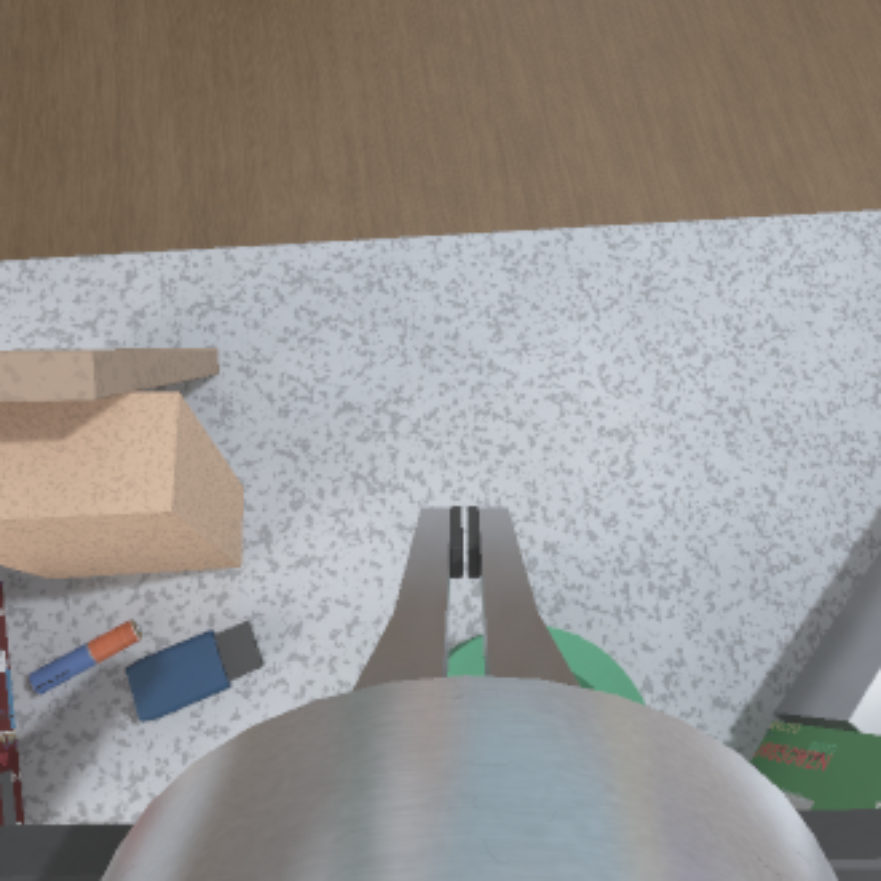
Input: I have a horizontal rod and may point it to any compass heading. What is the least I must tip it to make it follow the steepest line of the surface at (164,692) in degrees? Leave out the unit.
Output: 2
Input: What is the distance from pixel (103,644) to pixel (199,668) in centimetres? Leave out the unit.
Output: 4
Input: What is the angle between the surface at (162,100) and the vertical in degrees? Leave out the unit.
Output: 90
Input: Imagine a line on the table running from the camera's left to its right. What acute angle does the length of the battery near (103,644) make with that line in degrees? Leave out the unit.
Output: 30
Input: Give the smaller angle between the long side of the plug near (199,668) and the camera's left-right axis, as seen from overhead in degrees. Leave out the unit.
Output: 23
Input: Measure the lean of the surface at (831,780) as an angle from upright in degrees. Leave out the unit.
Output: 0
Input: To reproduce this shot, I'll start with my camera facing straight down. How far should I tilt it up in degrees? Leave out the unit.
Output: 19
